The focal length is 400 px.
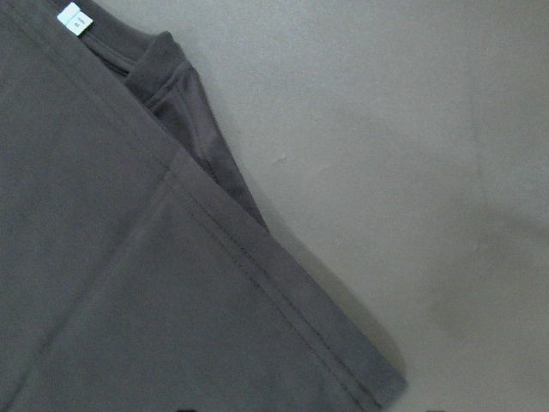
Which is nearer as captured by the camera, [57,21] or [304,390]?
[304,390]

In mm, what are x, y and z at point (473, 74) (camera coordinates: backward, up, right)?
(-165, 54, 83)

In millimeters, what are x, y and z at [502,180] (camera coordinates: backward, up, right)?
(-161, 10, 92)

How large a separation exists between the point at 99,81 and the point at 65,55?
0.089ft

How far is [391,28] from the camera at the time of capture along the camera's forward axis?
174 millimetres

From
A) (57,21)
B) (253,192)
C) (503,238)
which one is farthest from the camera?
(57,21)

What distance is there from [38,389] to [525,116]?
27.2cm

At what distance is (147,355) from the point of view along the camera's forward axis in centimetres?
19.7

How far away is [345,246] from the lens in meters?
0.177

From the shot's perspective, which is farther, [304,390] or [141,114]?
[141,114]

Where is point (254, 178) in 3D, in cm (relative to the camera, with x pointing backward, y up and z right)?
(-18.8, 1.3, -1.0)

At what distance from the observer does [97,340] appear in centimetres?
20.5

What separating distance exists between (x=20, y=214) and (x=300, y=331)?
16.8cm

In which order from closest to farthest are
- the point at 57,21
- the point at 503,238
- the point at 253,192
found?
the point at 503,238, the point at 253,192, the point at 57,21

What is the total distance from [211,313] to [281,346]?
37 mm

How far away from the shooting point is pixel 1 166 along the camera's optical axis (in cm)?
22.5

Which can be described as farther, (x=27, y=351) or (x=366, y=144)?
(x=27, y=351)

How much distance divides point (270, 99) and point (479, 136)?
0.302ft

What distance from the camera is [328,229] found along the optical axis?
0.586 feet

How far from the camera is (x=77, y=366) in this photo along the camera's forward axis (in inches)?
8.19

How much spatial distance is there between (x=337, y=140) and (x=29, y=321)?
19.2cm

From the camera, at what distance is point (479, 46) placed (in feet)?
0.540

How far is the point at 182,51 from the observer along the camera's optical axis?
0.652 feet
